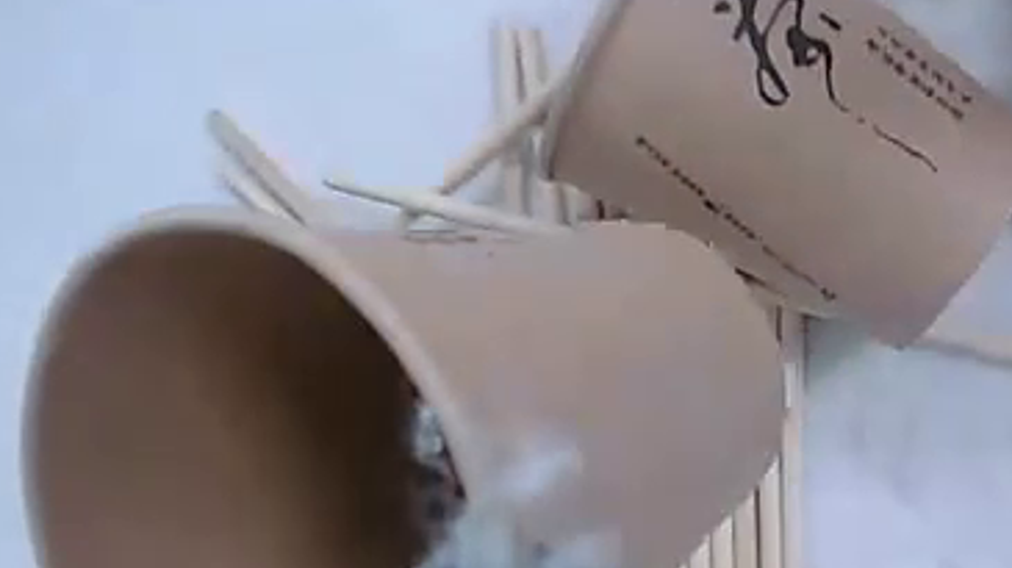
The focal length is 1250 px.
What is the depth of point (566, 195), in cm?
31.9
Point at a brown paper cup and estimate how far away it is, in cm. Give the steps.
Pixel: (752, 101)
Endpoints: (608, 7), (989, 245)
Size in pixels = √((989 − 608)² + (245 − 7)²) = 449 px
True size ≈ 8.5 cm
Distance = focal length × true size / size in pixels = 1250 × 8.5 / 449 = 23.7 cm
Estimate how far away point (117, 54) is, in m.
0.364
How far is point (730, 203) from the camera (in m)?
0.243
